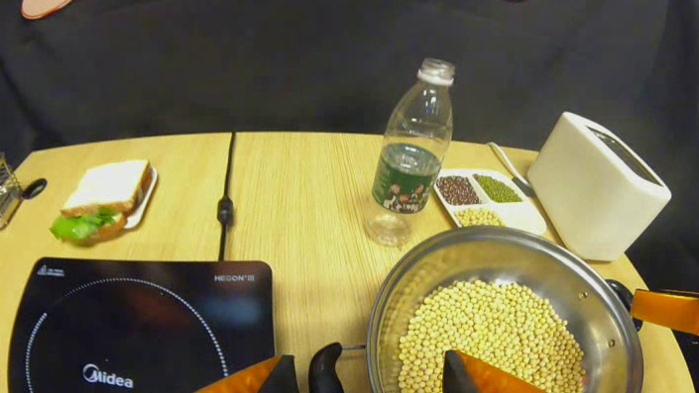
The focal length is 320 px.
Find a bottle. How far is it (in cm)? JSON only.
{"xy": [418, 128], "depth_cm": 25.5}
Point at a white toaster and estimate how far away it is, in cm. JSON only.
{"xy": [604, 195], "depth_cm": 30.5}
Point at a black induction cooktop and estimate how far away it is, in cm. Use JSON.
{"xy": [137, 329], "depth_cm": 18.2}
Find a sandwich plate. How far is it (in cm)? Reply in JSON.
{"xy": [137, 215], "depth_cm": 31.6}
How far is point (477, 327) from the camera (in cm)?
26.5
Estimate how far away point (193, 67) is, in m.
0.428
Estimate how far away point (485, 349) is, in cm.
25.0
